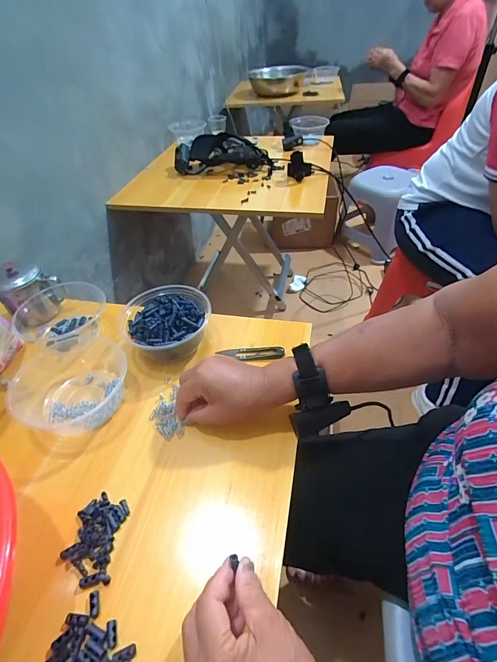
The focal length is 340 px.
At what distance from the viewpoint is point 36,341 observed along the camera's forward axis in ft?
1.79

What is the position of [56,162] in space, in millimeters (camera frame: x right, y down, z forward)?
(-424, -372, 745)

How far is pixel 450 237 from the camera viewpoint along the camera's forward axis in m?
0.73

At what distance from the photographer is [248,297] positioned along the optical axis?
1337 mm

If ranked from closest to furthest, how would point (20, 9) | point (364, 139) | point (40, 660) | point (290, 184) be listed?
point (40, 660) < point (20, 9) < point (290, 184) < point (364, 139)

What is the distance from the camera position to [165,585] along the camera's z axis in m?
0.32

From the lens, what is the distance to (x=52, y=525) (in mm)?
358

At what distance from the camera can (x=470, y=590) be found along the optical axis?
22.9cm

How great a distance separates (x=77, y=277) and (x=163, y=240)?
0.51 meters

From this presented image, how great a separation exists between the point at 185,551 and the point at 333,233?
134.4cm

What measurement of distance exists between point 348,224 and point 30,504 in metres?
1.51

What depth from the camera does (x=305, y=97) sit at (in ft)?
4.46

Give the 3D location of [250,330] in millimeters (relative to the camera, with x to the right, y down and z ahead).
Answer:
(3, -1, 534)

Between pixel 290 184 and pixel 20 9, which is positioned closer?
pixel 20 9

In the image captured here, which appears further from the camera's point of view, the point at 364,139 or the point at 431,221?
the point at 364,139

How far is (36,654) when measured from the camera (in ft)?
0.95

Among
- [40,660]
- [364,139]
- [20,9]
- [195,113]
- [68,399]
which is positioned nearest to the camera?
[40,660]

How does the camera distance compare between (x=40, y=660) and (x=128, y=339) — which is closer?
(x=40, y=660)

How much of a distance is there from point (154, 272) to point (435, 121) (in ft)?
4.08

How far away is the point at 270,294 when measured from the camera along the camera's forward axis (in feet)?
4.14

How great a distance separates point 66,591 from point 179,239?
1.19m

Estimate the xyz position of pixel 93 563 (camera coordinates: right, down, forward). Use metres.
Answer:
(-0.151, 0.227, 0.329)

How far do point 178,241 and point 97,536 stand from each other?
114.1 cm
